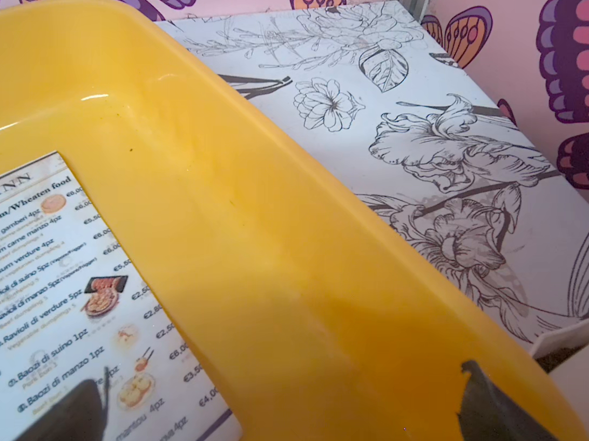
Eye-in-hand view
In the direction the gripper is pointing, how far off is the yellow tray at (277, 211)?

0.098 meters

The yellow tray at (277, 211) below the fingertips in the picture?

no

